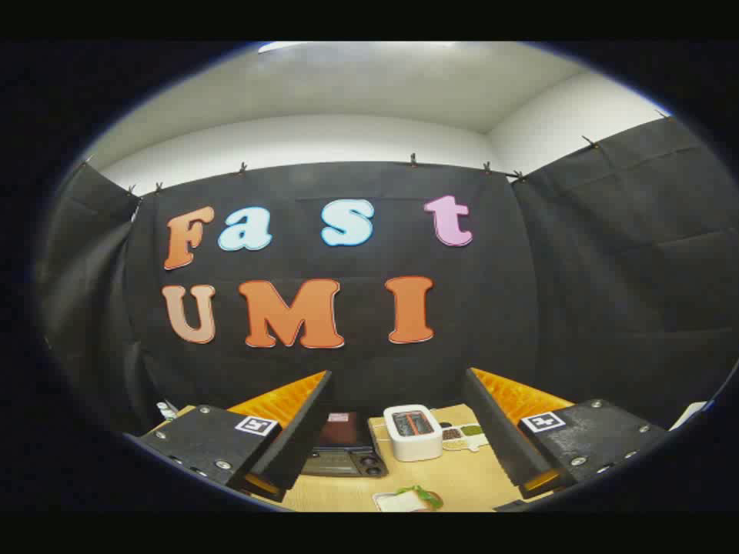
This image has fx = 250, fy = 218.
> the dark toaster oven at [345, 446] vs the white toaster at [413, 432], which is further away
Answer in JSON.
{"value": "white toaster"}
> How far is the point at [214, 186] from me, looking through this camera? Report lengths in cm. Answer in JSON.
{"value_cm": 94.8}
> How far away does the point at [205, 190] sit from the point where this was shot? Report lengths in cm. Answer in JSON.
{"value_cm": 94.4}
> Would you say the point at [594, 267] or the point at [284, 460] is farther from the camera? Answer in JSON.
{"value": "point at [594, 267]"}
> depth of the point at [576, 274]
Report lengths in cm. Answer in JSON.
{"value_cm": 74.3}
> Could you figure out which of the point at [584, 207] and the point at [374, 118] is farther away? Answer in JSON.
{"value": "point at [374, 118]"}
> The point at [214, 186] from the white toaster at [413, 432], distance? Report lengths in cm. Answer in JSON.
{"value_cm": 134.2}
